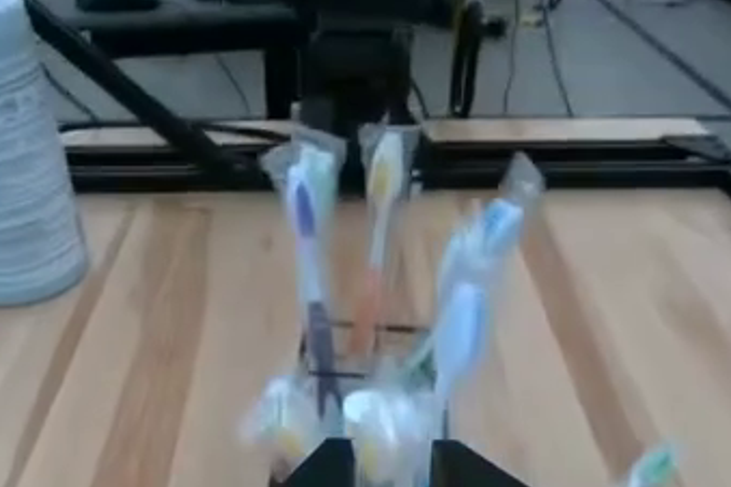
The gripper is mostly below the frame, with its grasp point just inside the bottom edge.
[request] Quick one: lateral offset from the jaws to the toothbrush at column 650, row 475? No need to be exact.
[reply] Right 18 centimetres.
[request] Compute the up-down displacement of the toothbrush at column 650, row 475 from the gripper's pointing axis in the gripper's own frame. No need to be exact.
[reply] Down 16 centimetres.
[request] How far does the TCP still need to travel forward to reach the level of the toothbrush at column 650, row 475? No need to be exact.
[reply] Roughly 26 centimetres.
